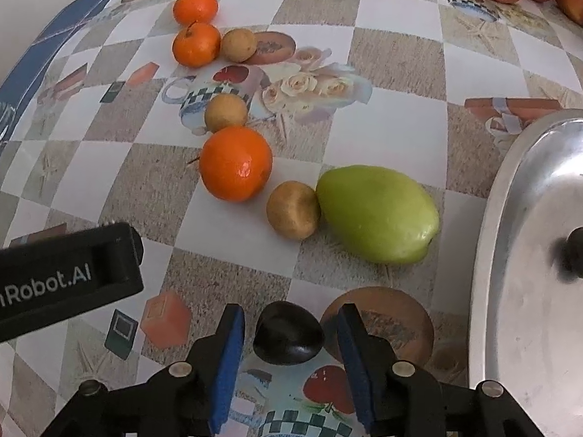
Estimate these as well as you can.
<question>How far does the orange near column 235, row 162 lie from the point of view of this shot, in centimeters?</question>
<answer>Approx. 13.0 cm</answer>
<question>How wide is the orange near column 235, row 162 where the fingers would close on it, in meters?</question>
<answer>Approx. 0.034 m</answer>
